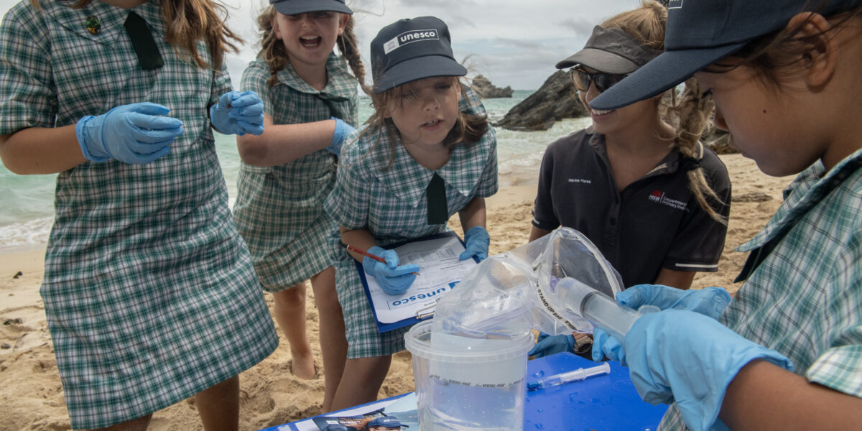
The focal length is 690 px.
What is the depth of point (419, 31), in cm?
141.0
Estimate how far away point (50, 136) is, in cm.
117.0
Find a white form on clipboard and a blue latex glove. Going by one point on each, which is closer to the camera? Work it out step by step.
White form on clipboard: pixel (424, 284), depth ≈ 138.5 cm
Blue latex glove: pixel (677, 298), depth ≈ 100.0 cm
Depths: 100.0 < 138.5
Closer to the camera: blue latex glove
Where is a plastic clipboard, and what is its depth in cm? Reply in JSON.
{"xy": [419, 313], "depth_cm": 131.7}
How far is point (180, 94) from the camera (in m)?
1.310
